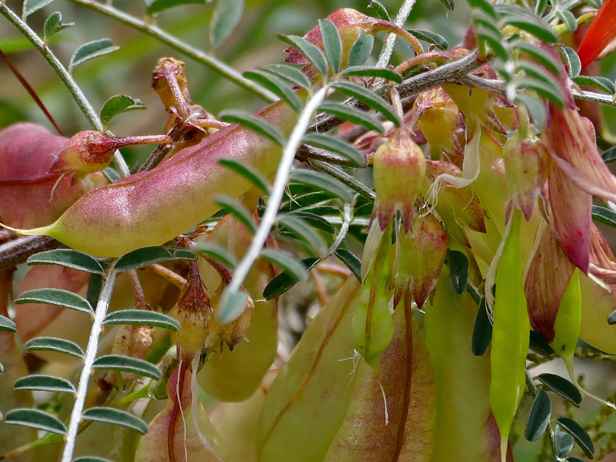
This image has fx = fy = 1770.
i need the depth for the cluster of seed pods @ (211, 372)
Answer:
about 28.3 centimeters
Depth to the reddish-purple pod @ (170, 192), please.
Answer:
about 25.9 centimeters
